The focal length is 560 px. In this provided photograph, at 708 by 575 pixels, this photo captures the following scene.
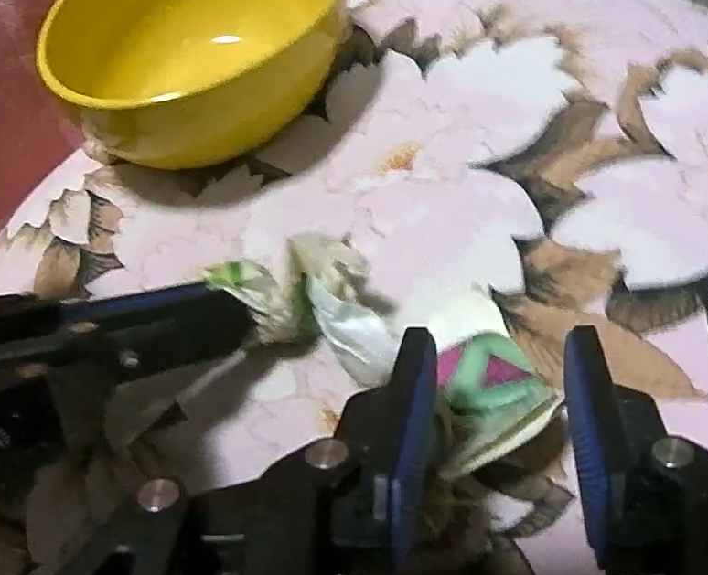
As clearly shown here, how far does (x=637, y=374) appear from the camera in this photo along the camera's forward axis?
13.2 centimetres

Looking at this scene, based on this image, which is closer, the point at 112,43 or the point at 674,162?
the point at 674,162

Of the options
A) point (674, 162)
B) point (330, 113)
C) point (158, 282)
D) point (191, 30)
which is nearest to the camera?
point (674, 162)

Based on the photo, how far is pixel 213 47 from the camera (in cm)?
26.6

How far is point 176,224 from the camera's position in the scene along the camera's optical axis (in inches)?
8.48

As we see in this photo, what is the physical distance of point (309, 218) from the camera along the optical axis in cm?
20.1

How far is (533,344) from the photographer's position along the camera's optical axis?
5.87 inches

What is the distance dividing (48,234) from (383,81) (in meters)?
0.164

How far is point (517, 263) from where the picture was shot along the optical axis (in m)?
0.161

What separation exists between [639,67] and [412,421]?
6.00 inches

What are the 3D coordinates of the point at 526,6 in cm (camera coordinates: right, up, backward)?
(7.0, 12.0, -21.1)

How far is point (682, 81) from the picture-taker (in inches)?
6.18

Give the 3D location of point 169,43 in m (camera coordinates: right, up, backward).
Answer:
(-0.102, 0.120, -0.263)

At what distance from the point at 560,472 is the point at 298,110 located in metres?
0.166

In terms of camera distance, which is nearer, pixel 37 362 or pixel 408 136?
pixel 37 362

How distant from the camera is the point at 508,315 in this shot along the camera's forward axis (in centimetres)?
15.6

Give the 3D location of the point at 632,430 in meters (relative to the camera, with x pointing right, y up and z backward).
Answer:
(0.043, -0.024, -0.080)

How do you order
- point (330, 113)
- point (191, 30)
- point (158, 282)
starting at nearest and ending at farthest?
point (158, 282) < point (330, 113) < point (191, 30)

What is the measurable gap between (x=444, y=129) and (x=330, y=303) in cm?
8.4

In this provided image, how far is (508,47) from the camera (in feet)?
0.654

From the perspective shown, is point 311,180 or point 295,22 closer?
point 311,180

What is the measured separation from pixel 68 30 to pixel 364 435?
229 millimetres

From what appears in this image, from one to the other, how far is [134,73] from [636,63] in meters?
0.232
